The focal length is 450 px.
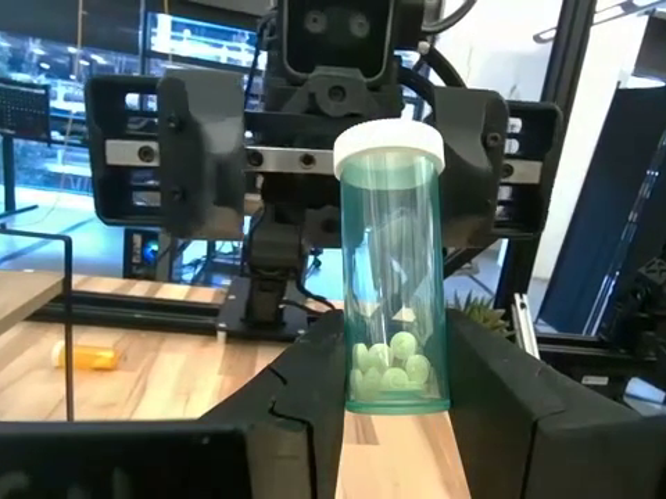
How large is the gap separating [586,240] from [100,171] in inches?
129.14

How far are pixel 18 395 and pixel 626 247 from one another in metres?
2.991

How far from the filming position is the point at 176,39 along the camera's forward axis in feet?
11.590

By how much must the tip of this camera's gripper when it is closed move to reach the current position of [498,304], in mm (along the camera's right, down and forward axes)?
(235, 62, 556)

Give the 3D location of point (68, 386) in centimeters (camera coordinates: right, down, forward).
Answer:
(-23.0, 11.9, 39.6)

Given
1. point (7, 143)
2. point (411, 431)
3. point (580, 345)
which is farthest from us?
point (7, 143)

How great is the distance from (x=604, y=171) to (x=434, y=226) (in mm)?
3307

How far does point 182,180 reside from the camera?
15.6cm

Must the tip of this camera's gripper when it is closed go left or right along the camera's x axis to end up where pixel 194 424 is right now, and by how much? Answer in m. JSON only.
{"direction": "left", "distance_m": 0.025}

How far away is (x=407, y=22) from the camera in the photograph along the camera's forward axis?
0.189 metres

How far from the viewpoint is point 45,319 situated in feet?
1.968

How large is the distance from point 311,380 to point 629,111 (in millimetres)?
3376

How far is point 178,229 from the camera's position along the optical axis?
0.161 meters

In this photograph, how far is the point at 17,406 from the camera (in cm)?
43.0

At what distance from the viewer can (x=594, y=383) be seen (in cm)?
70.0

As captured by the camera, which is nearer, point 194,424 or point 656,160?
point 194,424

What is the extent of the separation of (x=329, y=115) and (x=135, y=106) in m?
0.075

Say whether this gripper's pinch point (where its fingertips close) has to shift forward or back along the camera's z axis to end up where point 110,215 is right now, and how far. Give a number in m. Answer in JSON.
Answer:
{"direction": "forward", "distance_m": 0.067}

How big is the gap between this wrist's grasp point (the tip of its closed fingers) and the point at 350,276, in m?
0.020

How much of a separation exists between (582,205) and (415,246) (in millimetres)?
3376

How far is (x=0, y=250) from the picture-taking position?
3.017 metres

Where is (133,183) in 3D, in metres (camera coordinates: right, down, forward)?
(-0.078, -0.026, 0.180)

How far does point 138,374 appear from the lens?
510 mm

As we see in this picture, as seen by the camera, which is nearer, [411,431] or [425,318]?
[425,318]

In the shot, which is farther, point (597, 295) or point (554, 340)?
point (597, 295)

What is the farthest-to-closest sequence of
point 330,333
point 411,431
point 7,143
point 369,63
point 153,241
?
point 7,143 → point 153,241 → point 411,431 → point 369,63 → point 330,333

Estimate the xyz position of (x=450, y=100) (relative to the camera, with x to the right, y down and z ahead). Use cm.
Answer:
(4.0, -5.1, 15.3)
